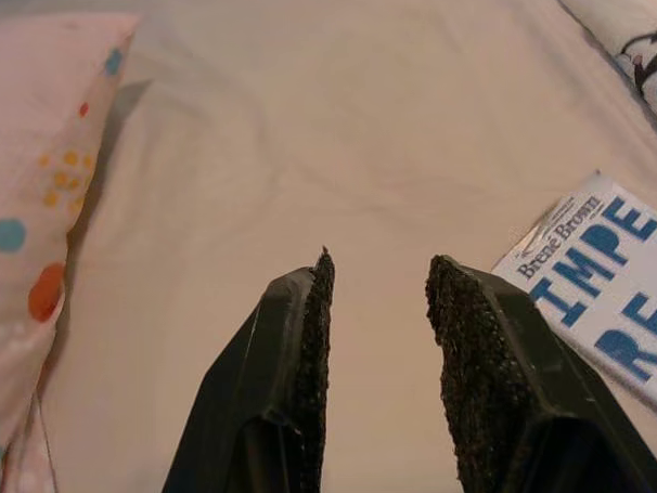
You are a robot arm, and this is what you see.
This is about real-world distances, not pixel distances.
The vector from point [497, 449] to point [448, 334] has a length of 3.1 cm.
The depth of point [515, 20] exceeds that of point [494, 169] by 15.8 cm.
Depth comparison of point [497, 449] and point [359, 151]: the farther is point [359, 151].
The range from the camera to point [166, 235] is 45.7 cm.
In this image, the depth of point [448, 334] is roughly 9.6 cm.
